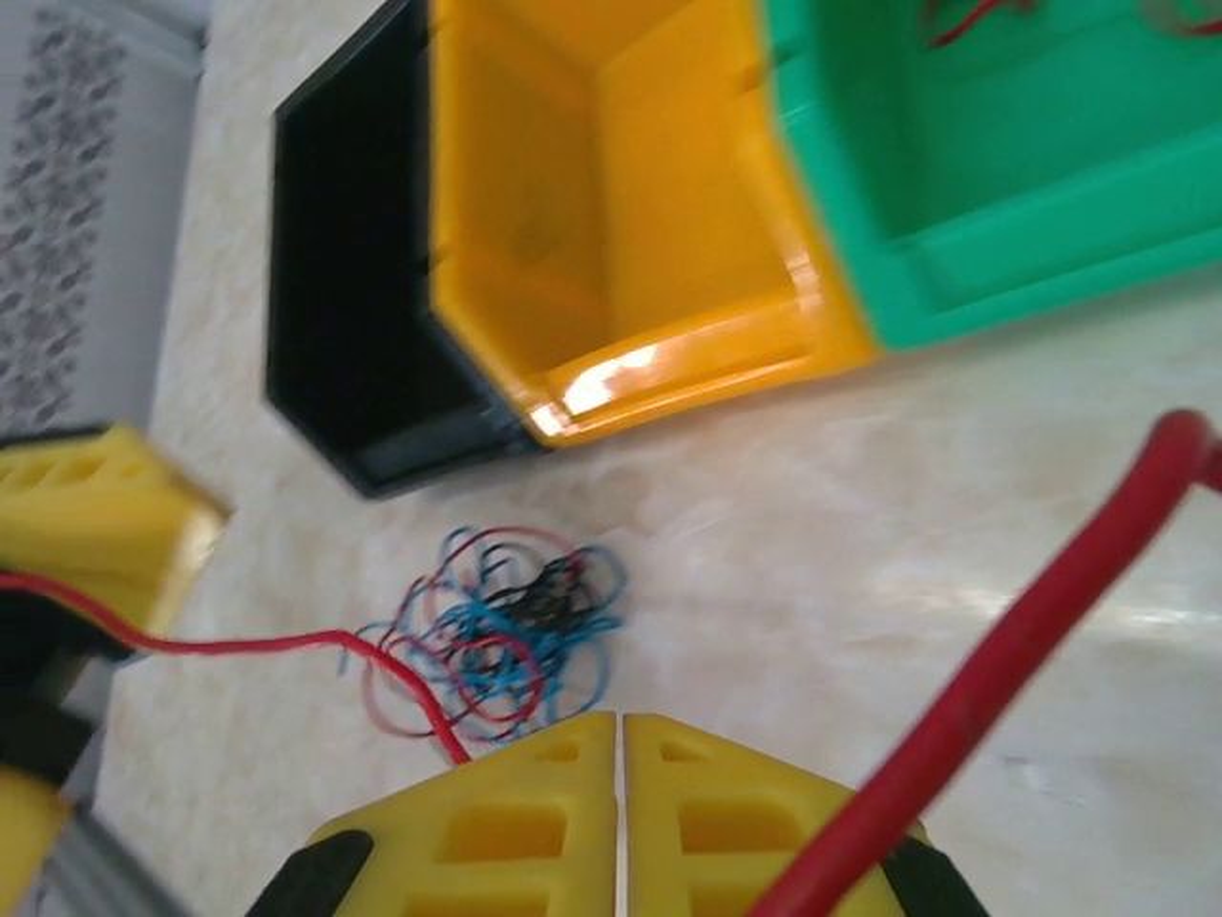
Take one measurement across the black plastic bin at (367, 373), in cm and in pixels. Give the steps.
Real size ≈ 18.1 cm
Edge pixels: (313, 75), (420, 481)
Size in pixels = sqrt((420 - 313)^2 + (481 - 75)^2) = 420 px
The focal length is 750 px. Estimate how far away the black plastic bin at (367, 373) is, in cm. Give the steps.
Distance = focal length * real size / size in pixels = 750 * 18.1 / 420 = 32.3 cm
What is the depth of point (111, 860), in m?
0.563
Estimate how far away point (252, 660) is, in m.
0.456
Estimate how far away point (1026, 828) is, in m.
0.186
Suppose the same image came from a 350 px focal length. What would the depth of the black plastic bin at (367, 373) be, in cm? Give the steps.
Distance = focal length * real size / size in pixels = 350 * 18.1 / 420 = 15.1 cm
